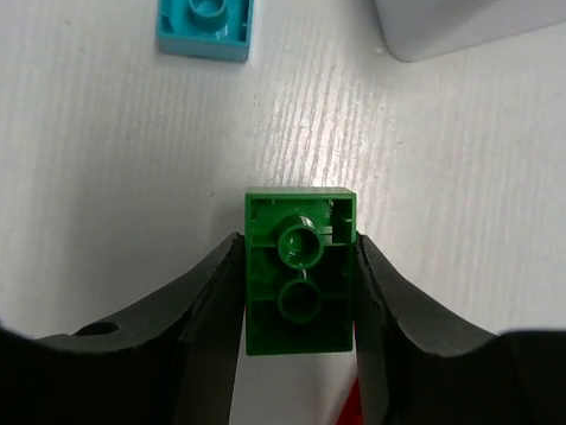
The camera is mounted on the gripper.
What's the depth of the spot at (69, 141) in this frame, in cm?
Approximately 17.7 cm.
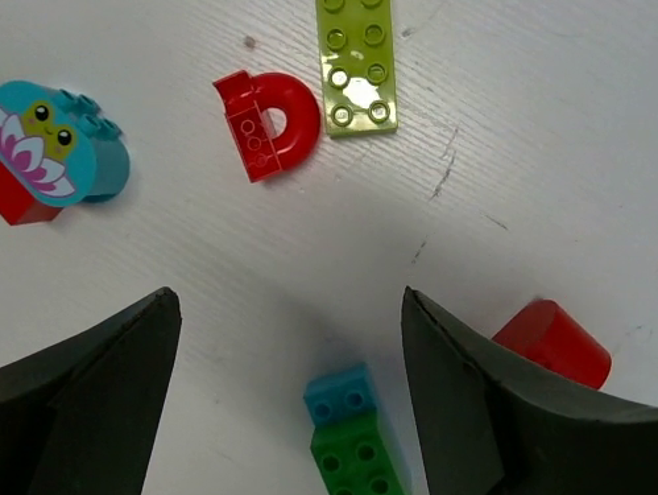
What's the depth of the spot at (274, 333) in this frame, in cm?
Approximately 26.1 cm.
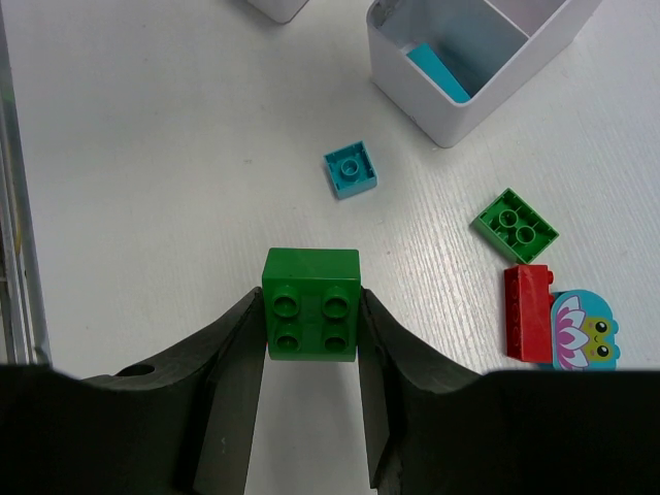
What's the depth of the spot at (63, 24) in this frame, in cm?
Approximately 38.3 cm.
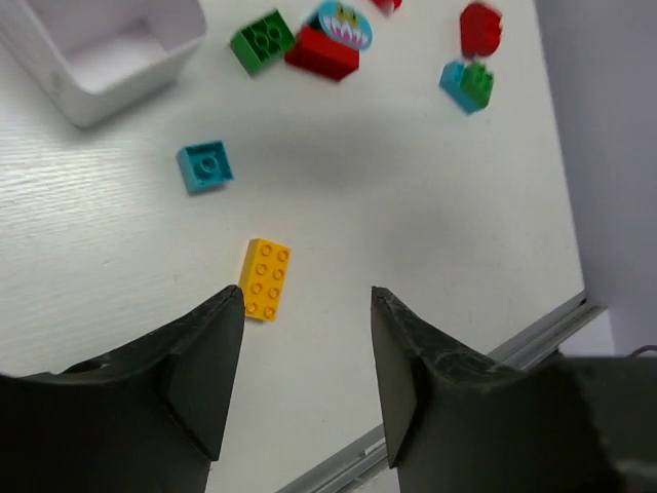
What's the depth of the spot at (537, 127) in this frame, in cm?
Approximately 62.6 cm.
